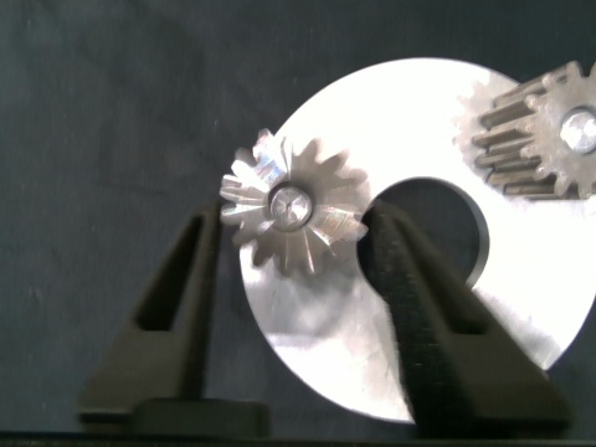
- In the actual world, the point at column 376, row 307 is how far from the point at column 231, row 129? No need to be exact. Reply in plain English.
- It's about 9 centimeters.
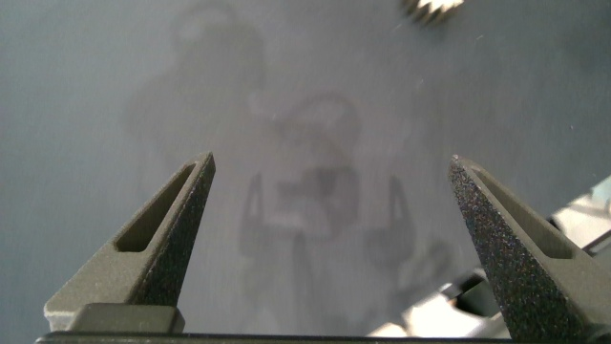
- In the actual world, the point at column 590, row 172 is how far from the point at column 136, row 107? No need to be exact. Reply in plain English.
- It's about 35 centimeters.
